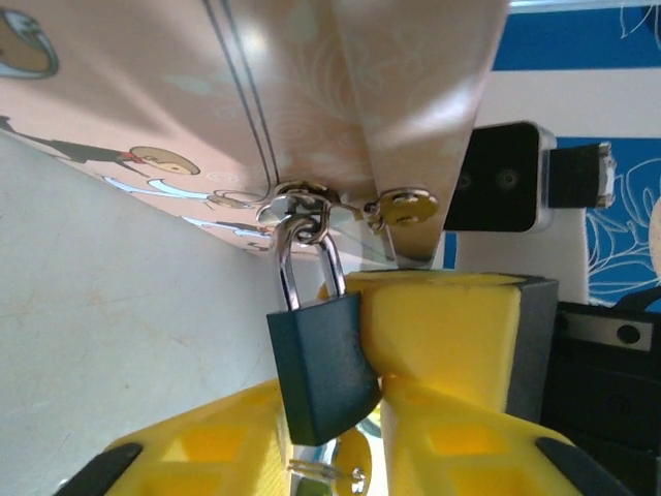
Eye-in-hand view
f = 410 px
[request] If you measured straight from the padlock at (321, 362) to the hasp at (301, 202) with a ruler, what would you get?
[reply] Looks like 33 millimeters.
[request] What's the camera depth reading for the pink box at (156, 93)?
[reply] Roughly 54 millimeters from the viewpoint.
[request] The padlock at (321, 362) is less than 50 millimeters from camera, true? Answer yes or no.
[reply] No
